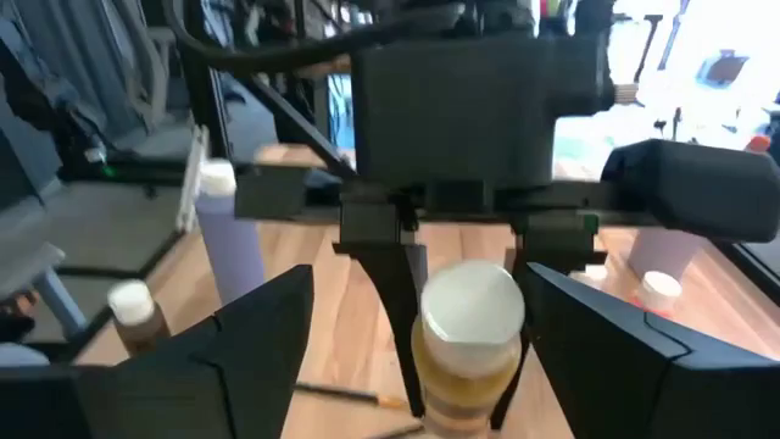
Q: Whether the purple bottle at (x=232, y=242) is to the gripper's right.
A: no
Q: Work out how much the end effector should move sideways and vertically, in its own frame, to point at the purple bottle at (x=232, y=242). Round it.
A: left: 15 cm, down: 9 cm
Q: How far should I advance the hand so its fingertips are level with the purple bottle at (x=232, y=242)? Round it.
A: 23 cm
